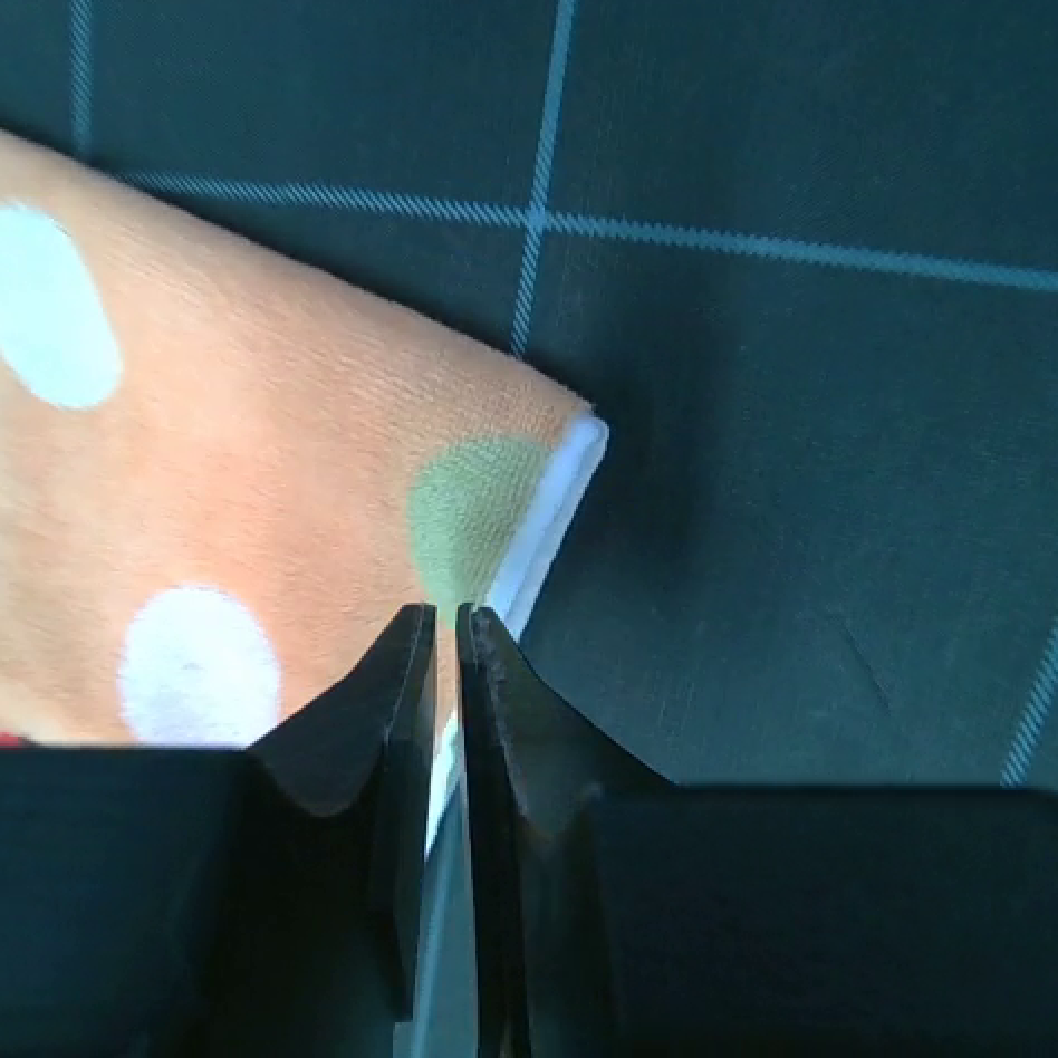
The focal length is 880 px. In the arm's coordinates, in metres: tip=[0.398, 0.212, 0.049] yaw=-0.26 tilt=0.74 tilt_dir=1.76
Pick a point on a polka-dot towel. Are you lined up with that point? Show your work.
Polka-dot towel: at (101, 476)
Spot straight below the gripper: (489, 588)
Offset right in the image ~ -0.101 m
Offset up in the image ~ 0.014 m
Image right, in the arm's axes = (cos(yaw), sin(yaw)) = (cos(-0.26), sin(-0.26)) = (0.966, -0.257)
Image up, in the arm's axes = (-sin(yaw), cos(yaw)) = (0.257, 0.966)
Move = offset right * image right + offset up * image up = -0.101 * (0.966, -0.257) + 0.014 * (0.257, 0.966) = (-0.094, 0.039) m
Goal = tip + move = (0.398, 0.212) + (-0.094, 0.039) = (0.304, 0.251) m
Length of the move = sqrt((-0.094)**2 + 0.039**2) = 0.102 m
Lined up (within 0.02 m)? 0.102 >= 0.02, so no
